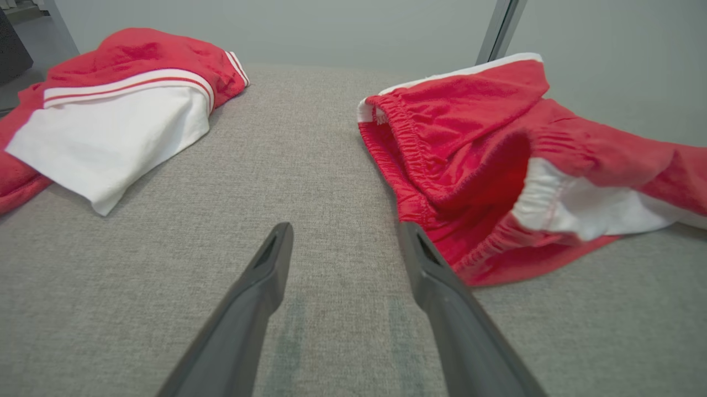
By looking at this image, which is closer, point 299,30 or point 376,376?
point 376,376

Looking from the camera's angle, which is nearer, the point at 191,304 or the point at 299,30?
the point at 191,304

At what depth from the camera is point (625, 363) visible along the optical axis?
0.410ft

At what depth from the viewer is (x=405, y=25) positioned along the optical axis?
23.13 inches

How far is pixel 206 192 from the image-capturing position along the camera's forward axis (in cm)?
17.5

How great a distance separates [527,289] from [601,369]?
0.047 m

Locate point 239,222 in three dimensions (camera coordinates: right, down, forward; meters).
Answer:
(-0.067, 0.006, 0.161)

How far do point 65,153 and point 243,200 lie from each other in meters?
0.120

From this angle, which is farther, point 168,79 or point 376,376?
point 168,79

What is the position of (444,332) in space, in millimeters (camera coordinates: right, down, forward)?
(23, 30, 68)

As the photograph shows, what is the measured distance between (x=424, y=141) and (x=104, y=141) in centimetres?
21.4

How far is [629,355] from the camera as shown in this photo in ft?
0.417

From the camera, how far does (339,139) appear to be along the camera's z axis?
221 millimetres

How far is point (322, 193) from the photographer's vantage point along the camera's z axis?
17.9 centimetres

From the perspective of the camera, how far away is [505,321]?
0.441ft

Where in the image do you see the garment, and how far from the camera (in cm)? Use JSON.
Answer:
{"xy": [110, 110], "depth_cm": 19.0}

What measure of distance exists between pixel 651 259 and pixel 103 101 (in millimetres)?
394

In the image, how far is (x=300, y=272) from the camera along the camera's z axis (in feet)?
0.470
